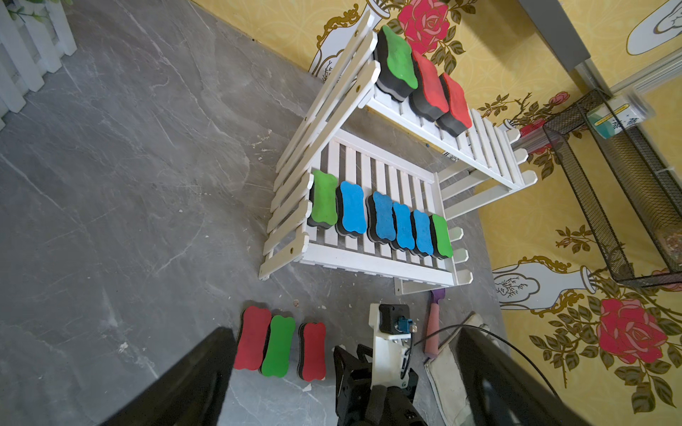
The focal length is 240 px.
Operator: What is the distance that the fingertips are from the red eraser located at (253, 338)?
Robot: roughly 28.5cm
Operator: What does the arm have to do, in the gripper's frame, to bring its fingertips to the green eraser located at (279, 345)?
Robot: left 9.0cm / down 23.0cm / forward 15.6cm
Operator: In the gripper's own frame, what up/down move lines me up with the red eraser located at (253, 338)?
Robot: down 20.9cm
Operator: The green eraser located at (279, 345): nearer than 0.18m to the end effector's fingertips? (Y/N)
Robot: N
